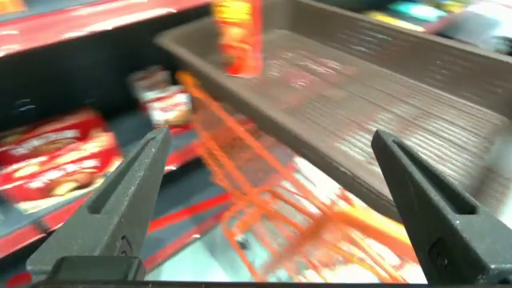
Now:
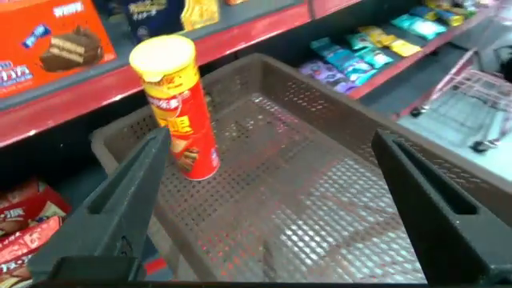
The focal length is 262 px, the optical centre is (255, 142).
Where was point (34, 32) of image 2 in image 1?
out of view
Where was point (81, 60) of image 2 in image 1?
out of view
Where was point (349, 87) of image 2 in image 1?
hidden
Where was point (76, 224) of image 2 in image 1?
on the gripper
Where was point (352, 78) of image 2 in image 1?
hidden
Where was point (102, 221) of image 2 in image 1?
on the gripper
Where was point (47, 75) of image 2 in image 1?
out of view
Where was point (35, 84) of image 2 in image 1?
out of view
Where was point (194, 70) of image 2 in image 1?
out of view
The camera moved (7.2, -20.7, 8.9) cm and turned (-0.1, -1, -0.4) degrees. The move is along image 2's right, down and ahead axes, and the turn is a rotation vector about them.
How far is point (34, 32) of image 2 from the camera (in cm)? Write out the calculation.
In image 1: out of view, so can't triangulate
Depth: about 33.4 cm
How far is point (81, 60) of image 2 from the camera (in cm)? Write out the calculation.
In image 1: out of view, so can't triangulate
Depth: about 38.5 cm
